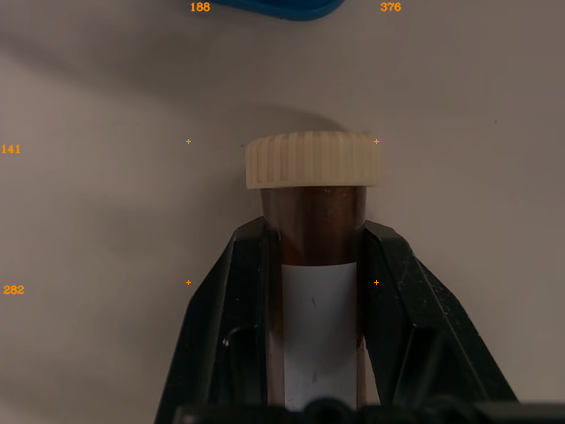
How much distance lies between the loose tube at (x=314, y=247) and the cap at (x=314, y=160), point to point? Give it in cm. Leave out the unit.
2.0

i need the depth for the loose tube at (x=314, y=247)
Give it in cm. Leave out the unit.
7.8

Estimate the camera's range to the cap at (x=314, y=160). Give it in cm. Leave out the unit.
7.4

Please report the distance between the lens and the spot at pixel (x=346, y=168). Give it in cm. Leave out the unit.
7.5

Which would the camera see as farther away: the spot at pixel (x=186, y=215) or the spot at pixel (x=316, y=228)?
spot at pixel (x=186, y=215)

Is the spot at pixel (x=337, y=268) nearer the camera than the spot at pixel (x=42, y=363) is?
yes

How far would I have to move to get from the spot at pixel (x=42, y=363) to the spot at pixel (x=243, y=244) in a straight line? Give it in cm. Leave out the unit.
8.3

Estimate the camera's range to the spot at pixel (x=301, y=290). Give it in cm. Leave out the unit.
8.0

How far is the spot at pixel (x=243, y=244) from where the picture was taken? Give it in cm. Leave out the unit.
7.9

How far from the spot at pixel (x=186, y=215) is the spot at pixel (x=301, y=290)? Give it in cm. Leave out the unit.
4.5

